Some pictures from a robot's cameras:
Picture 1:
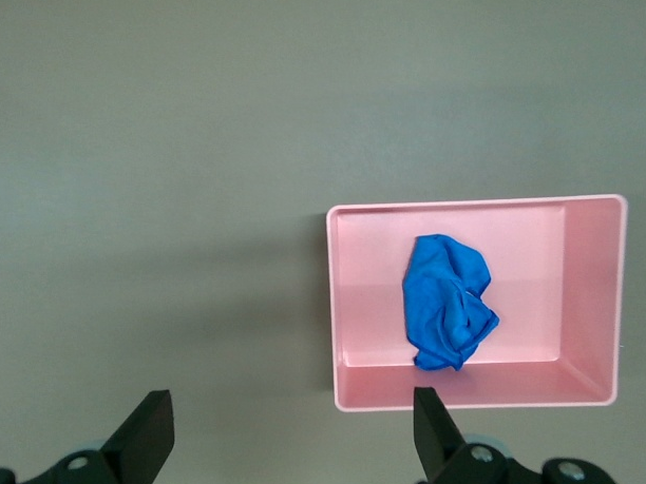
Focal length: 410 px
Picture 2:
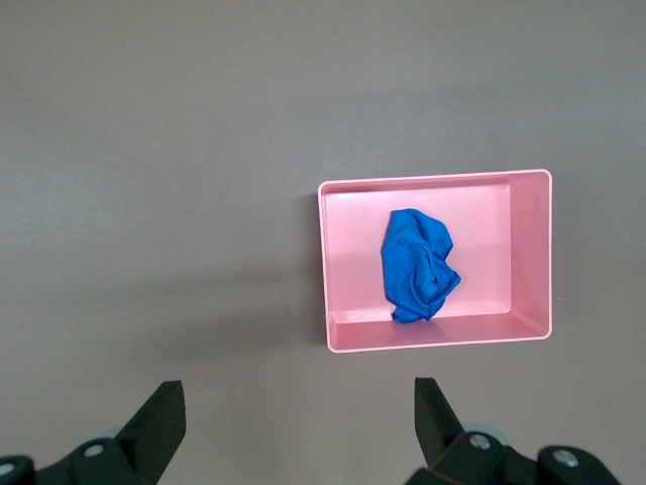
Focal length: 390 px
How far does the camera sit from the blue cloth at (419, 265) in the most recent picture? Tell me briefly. 595 millimetres or so.
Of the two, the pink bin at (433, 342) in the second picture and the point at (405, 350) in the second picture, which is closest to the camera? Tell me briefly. The pink bin at (433, 342) in the second picture is the nearer one.
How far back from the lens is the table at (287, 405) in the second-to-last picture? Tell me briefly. The table at (287, 405) in the second-to-last picture sits about 573 millimetres away.
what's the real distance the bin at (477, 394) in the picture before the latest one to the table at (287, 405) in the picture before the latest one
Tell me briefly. The distance is about 256 millimetres.
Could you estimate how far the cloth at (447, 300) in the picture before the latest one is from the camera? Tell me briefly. It's about 511 millimetres away.
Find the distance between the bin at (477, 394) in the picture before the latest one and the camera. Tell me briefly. The bin at (477, 394) in the picture before the latest one sits about 481 millimetres away.
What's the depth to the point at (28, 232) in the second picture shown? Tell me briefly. Roughly 618 millimetres from the viewpoint.
